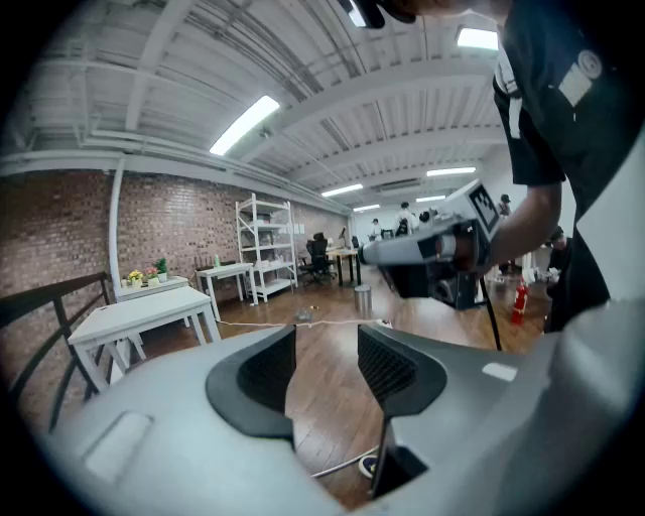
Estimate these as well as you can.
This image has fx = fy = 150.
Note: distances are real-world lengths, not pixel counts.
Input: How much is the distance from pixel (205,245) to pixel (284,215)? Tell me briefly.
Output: About 2.27 m, straight-line.
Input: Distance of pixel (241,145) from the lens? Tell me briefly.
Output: Close to 2.14 m.
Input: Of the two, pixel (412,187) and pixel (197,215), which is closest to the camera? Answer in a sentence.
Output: It's pixel (197,215).
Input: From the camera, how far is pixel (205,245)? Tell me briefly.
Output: About 2.16 m.
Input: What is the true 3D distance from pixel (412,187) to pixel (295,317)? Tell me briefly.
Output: 5.52 m or so.
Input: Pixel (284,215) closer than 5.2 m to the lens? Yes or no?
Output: Yes.
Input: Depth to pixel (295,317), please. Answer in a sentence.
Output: The depth is 1.93 m.
